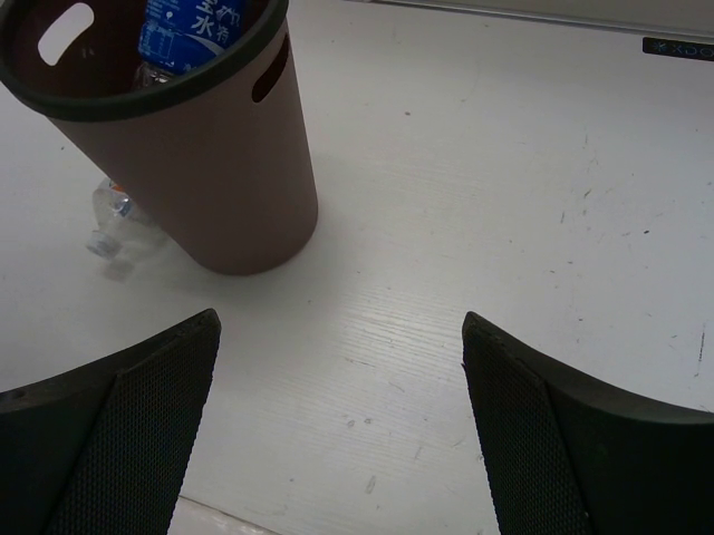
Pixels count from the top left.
Estimate the real-world distance between the point at (677, 140) and the point at (35, 147). Measure in inches. Reply in plain English. Answer: The straight-line distance between the point at (677, 140) and the point at (35, 147) is 31.8 inches.
Estimate the real-world distance between the point at (334, 352) and the point at (623, 517). Measure in inches. Reply in plain English. Answer: The straight-line distance between the point at (334, 352) and the point at (623, 517) is 14.4 inches.
Estimate the real-world distance between the point at (193, 185) and the point at (108, 59). Measure in inches. Reply in plain English. Answer: The straight-line distance between the point at (193, 185) and the point at (108, 59) is 5.9 inches.
